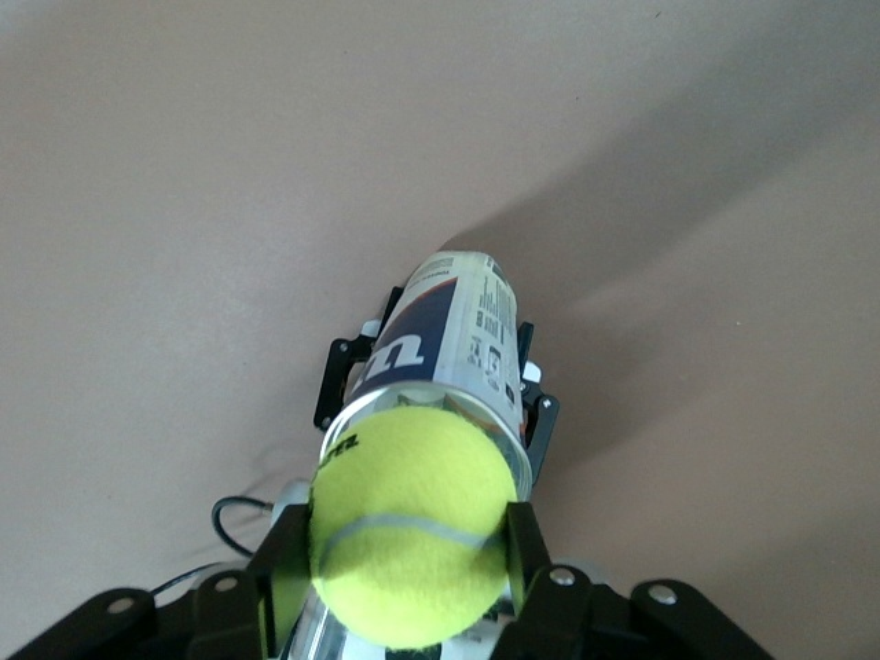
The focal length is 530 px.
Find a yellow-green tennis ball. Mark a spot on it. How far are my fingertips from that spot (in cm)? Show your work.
Where the fingertips would meet: at (408, 525), depth ~ 16.4 cm
Yellow-green tennis ball: at (414, 488), depth ~ 13.8 cm
Forward = object depth - fingertip depth = 13.8 - 16.4 = -2.6 cm
Right of the fingertips ~ 0.3 cm
Down from the fingertips ~ -1.9 cm
Distance = sqrt(forward**2 + right**2 + down**2) = sqrt((-2.6)**2 + 0.3**2 + (-1.9)**2) = 3.2 cm
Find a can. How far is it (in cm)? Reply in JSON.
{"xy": [444, 351], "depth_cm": 19.3}
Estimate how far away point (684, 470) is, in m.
0.412
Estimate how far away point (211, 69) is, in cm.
33.0
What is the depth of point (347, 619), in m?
0.138
